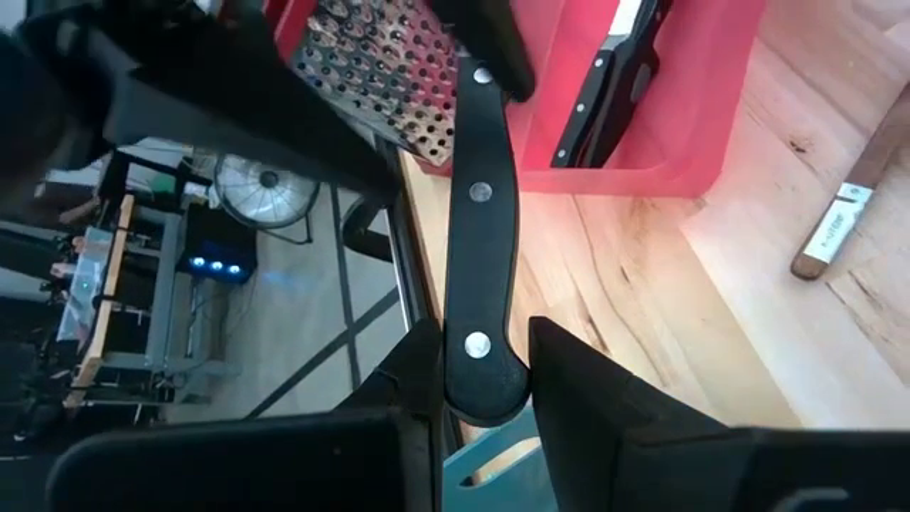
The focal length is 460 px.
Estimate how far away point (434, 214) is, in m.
0.49
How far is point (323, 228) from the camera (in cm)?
275.5
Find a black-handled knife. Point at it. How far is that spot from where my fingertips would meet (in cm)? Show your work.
Where the fingertips would meet: at (500, 340), depth ≈ 11.0 cm
Black-handled knife: at (477, 214), depth ≈ 11.5 cm
Ahead = object depth - fingertip depth = 11.5 - 11.0 = 0.5 cm
Right of the fingertips ≈ -0.5 cm
Down from the fingertips ≈ -3.1 cm
Distance = √(ahead² + right² + down²) = √(0.5² + (-0.5)² + (-3.1)²) = 3.2 cm
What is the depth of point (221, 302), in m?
3.72
